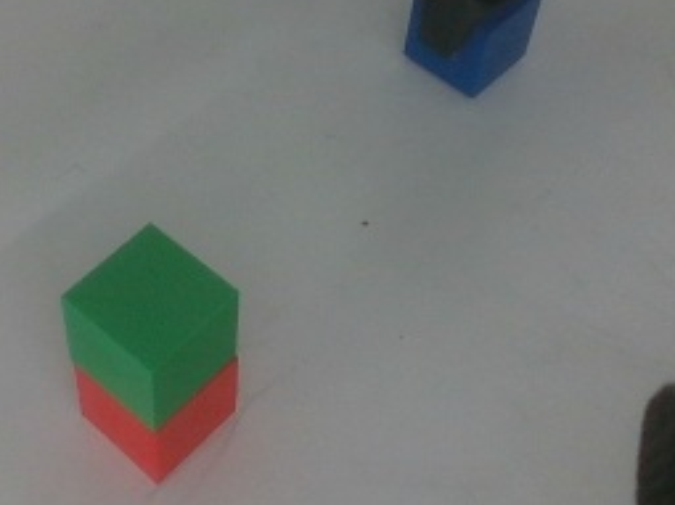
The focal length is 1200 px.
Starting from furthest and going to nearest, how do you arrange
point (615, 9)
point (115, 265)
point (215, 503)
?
point (615, 9) → point (215, 503) → point (115, 265)

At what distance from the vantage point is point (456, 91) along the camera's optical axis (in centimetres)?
68.4

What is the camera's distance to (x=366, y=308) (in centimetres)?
59.8

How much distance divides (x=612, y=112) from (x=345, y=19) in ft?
0.54

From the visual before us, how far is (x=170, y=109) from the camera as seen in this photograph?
2.202ft

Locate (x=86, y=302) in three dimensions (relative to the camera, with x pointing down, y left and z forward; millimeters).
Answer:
(19, 97, 457)

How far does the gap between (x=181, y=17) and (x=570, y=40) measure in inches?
9.12

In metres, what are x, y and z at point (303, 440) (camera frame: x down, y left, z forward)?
(0.086, 0.016, 0.555)

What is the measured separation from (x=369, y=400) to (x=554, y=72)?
241mm

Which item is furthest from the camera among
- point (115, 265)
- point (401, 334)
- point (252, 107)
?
point (252, 107)

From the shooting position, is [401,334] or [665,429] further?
[401,334]

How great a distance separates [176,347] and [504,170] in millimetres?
262

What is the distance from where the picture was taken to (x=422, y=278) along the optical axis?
0.61 meters

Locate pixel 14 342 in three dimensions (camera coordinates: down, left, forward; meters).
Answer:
(0.044, 0.157, 0.579)

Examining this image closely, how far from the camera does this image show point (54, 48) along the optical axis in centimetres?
69.4

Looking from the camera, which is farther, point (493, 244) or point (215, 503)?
point (493, 244)

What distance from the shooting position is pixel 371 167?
0.65 meters

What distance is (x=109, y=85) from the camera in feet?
2.23

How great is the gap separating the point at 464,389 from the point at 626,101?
0.21m

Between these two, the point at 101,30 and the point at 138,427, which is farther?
the point at 101,30

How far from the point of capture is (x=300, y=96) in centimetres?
68.1

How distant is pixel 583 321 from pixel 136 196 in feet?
0.79

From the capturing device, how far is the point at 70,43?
0.70m
